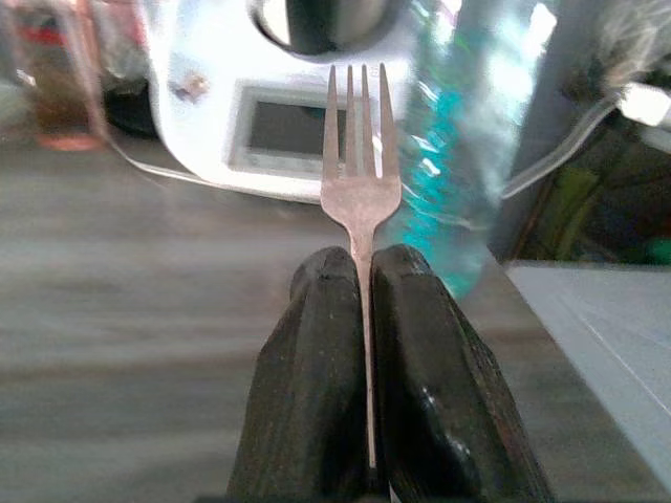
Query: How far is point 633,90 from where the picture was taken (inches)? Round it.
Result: 18 inches.
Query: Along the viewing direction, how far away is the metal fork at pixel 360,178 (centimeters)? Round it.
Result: 13 centimeters.
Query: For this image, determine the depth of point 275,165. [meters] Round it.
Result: 0.37 meters.
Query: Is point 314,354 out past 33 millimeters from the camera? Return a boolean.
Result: True
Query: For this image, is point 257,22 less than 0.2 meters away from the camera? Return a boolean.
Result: False
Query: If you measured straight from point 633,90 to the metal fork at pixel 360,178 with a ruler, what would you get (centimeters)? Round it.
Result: 47 centimeters.
